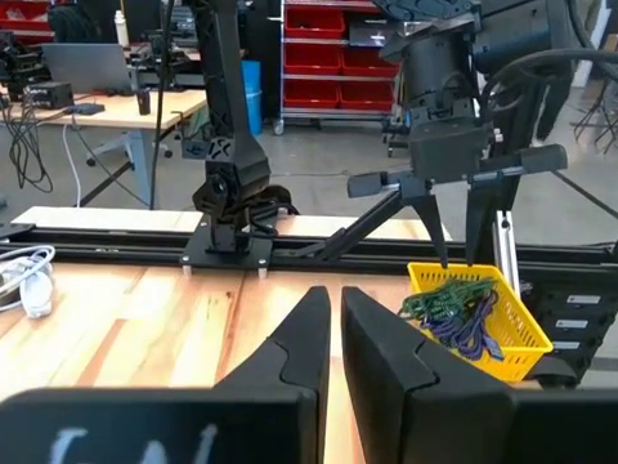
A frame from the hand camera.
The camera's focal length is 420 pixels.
Prompt: camera to the spot at (67, 34) longer than camera to the spot at (301, 112)? Answer yes or no.
Response: no

Prompt: In terms of distance from the camera, by what margin does the spot at (283, 125) exceed the spot at (363, 163)?
Response: About 0.83 m further away.

Prompt: What's the range from the camera to the spot at (498, 377)?
Response: It's 0.42 m away.

